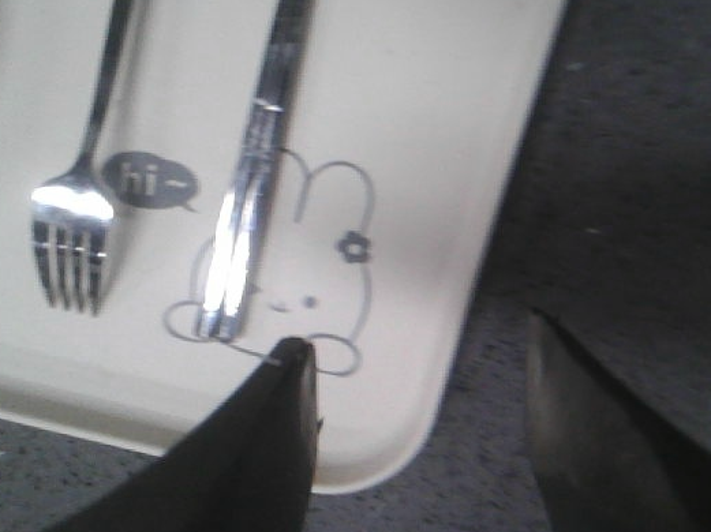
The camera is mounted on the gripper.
1. am i left of the fork located at <71, 213>
Write 1 for yes and 0 for no.
0
2. How far does the fork located at <71, 213> lie from the point of view of this shot? Measure in mm.
222 mm.
